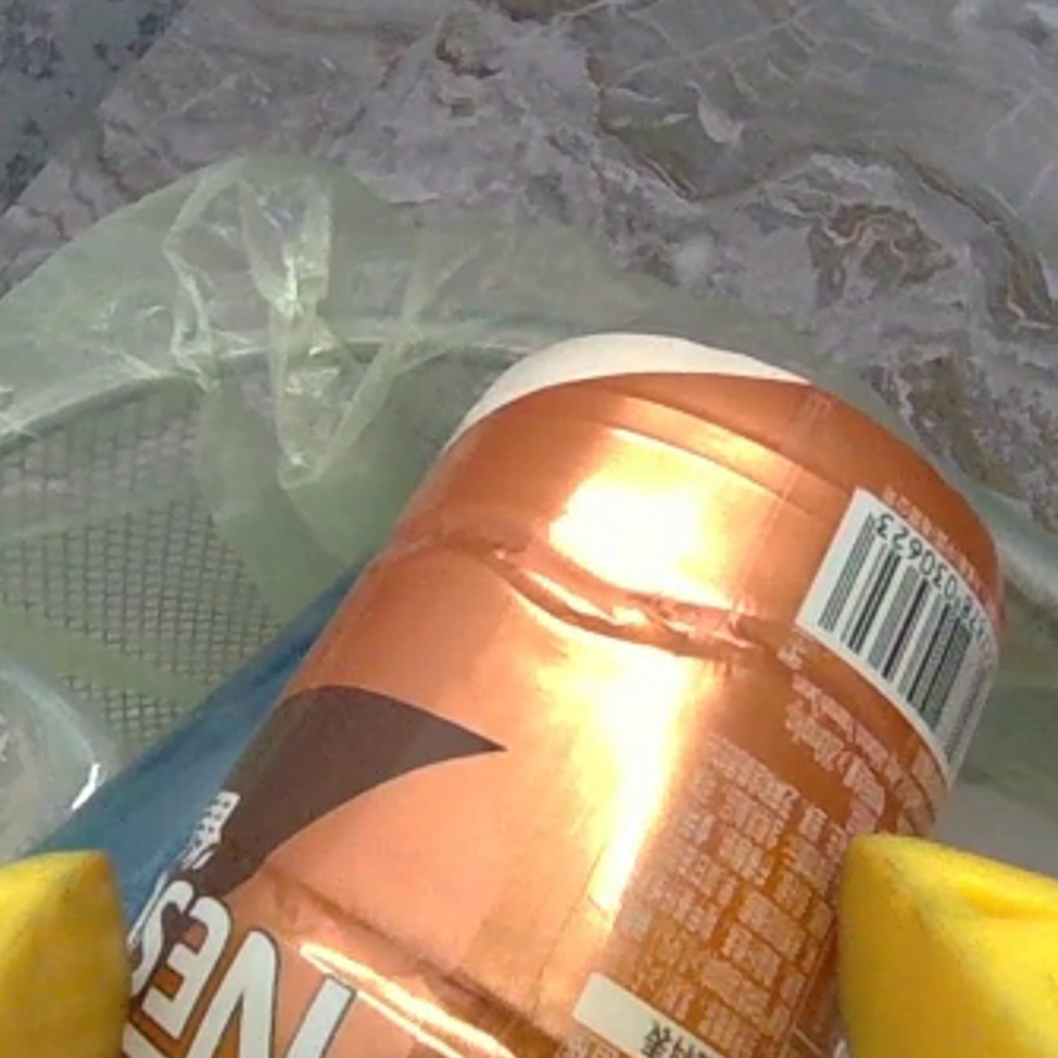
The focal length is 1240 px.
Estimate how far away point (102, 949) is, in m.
0.089
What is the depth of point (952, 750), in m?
0.106
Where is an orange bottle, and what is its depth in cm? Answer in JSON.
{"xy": [617, 759], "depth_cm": 8.7}
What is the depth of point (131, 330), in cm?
18.0
